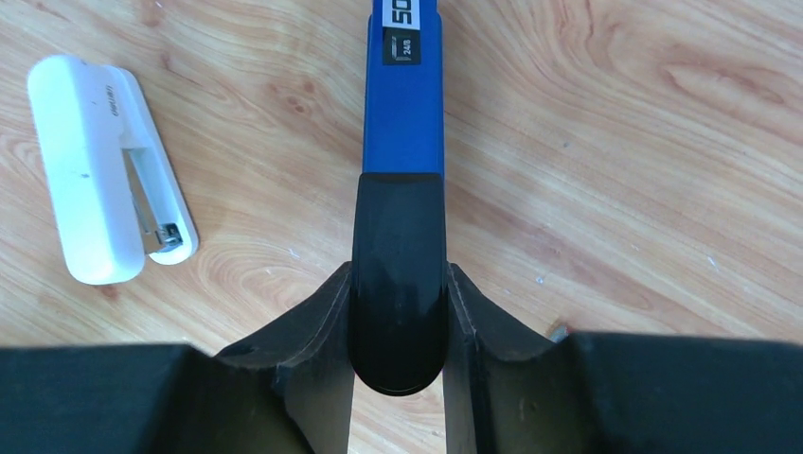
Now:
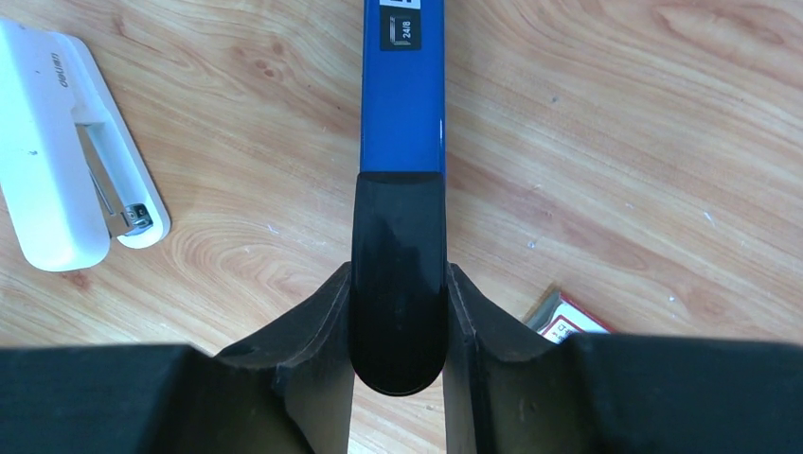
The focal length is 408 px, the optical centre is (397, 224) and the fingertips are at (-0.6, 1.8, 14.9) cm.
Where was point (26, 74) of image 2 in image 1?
[84, 105]
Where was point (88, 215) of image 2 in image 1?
[127, 232]
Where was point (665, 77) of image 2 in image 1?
[670, 128]
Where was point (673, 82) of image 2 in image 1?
[679, 134]
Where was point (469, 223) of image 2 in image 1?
[480, 257]
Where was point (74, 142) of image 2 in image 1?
[119, 165]
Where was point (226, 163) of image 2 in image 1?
[254, 189]
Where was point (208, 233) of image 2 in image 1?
[233, 253]
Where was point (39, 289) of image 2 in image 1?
[71, 298]
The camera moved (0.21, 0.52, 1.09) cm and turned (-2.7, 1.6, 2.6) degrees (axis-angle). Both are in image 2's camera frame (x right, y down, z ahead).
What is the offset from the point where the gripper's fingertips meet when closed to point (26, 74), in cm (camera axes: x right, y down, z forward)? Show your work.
Match in image 1: (84, 105)
Lens distortion: small
With the camera's turn undone = (84, 105) rotated by (2.7, -1.6, -2.6) degrees = (55, 96)
Shift in x = 55 - 26 = 29 px
Pixels from centre = 55 - 397 = -342 px
Depth = (focal length * move right - pixels from centre * move ahead) / shift = (408 * 0.21 - (-342) * 1.09) / 29 = (85.68 - (-372.78)) / 29 = 458.46 / 29 = 15.8 cm
Right of the camera ~ -14.6 cm
Down from the camera ~ -5.9 cm
From the fingertips = (right, down, depth) - fingertips = (-14.6, -5.9, 15.8) - (-0.6, 1.8, 14.9) = (-14.0, -7.7, 0.9) cm
Between the fingers? no
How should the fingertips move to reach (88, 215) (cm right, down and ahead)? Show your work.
Match in image 1: (127, 232)
Lens distortion: small
With the camera's turn undone = (127, 232) rotated by (2.7, -1.6, -2.6) degrees = (111, 225)
Shift in x = 111 - 88 = 23 px
Pixels from centre = 111 - 397 = -286 px
Depth = (focal length * move right - pixels from centre * move ahead) / shift = (408 * 0.21 - (-286) * 1.09) / 23 = (85.68 - (-311.74)) / 23 = 397.42 / 23 = 17.3 cm
Right of the camera ~ -13.3 cm
Down from the camera ~ -0.4 cm
From the fingertips = (right, down, depth) - fingertips = (-13.3, -0.4, 17.3) - (-0.6, 1.8, 14.9) = (-12.7, -2.2, 2.4) cm
Between the fingers? no
